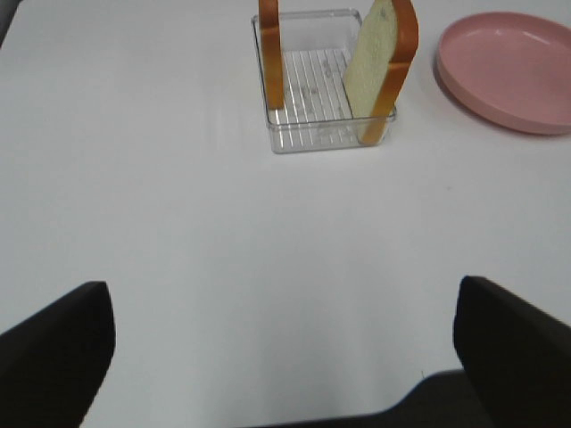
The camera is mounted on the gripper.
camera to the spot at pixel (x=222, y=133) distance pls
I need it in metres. 0.481
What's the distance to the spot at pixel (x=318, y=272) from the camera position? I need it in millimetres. 389
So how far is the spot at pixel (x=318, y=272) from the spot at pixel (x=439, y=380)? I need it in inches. 4.9
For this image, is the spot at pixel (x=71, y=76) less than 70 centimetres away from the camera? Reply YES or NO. YES
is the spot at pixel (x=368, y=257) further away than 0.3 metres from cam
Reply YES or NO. YES
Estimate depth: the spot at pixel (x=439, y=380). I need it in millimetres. 340
